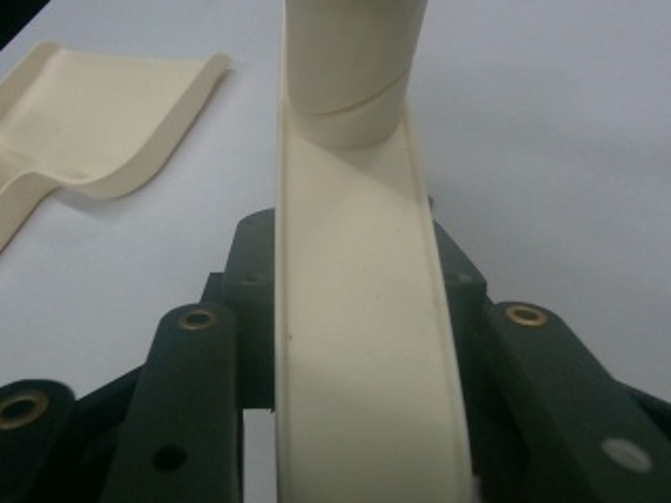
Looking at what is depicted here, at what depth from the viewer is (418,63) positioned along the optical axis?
0.21 m

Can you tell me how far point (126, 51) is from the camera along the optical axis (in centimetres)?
29.7

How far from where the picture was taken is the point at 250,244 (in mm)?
94

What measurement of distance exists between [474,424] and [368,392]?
20 millimetres

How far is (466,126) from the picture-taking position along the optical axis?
184 mm

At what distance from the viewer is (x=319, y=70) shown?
0.271 feet

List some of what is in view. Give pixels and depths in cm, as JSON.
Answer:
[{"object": "brush", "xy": [351, 126], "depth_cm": 9.0}]

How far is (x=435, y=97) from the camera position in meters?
0.20

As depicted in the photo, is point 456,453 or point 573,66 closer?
point 456,453

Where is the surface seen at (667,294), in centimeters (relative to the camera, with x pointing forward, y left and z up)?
(13.5, -9.3, -1.2)

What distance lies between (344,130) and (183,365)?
0.176 feet

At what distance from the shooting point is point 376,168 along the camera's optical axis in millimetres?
91

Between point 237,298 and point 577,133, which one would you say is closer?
point 237,298

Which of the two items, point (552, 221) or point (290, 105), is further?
point (552, 221)

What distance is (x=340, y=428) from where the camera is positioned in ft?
0.21

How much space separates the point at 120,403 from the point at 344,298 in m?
0.04

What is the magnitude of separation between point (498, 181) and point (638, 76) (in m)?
0.06

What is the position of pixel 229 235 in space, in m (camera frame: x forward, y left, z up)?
(0.192, 0.046, 0.007)
